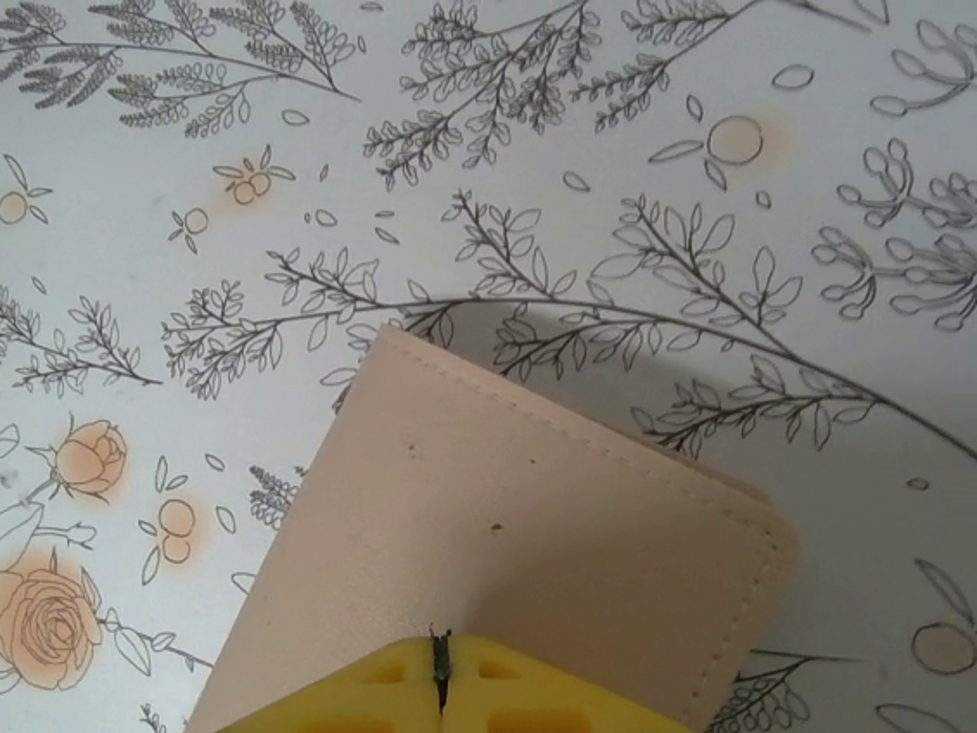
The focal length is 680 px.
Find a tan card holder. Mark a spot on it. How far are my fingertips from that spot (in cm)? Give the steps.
Where the fingertips would meet: at (440, 671), depth: about 9.3 cm
Tan card holder: at (464, 505), depth: about 9.9 cm
Forward = object depth - fingertip depth = 9.9 - 9.3 = 0.6 cm
Right of the fingertips: about 0.4 cm
Down from the fingertips: about -2.2 cm
Straight-line distance = sqrt(forward^2 + right^2 + down^2) = sqrt(0.6^2 + 0.4^2 + (-2.2)^2) = 2.3 cm
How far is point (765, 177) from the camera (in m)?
0.12
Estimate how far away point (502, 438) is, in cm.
9.9
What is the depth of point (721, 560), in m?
0.09
